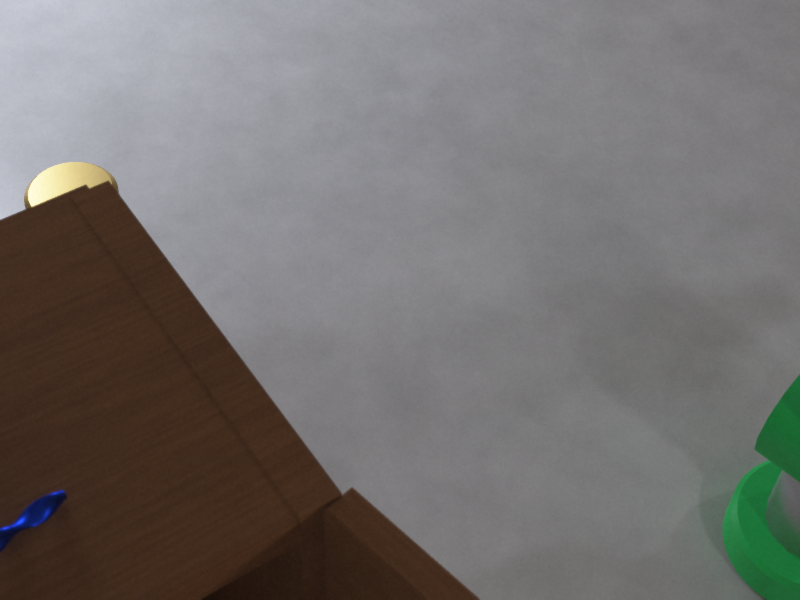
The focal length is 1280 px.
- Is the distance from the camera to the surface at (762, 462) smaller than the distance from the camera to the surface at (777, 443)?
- No.
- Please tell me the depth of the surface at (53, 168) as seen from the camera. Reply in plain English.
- The surface at (53, 168) has a depth from the camera of 1038 mm.
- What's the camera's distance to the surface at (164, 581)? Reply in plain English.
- The surface at (164, 581) is at a depth of 433 mm.
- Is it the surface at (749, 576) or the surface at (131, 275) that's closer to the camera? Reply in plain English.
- Between the surface at (749, 576) and the surface at (131, 275), the one that comes first in depth is the surface at (131, 275).
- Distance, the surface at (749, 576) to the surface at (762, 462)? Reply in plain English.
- distance from the surface at (749, 576) to the surface at (762, 462) is roughly 113 mm
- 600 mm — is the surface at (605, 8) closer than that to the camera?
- No.
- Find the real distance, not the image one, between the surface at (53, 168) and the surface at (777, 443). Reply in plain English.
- A string stretched from the surface at (53, 168) to the surface at (777, 443) would measure 597 mm.
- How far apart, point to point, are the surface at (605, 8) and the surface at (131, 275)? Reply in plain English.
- The distance from the surface at (605, 8) to the surface at (131, 275) is 964 mm.
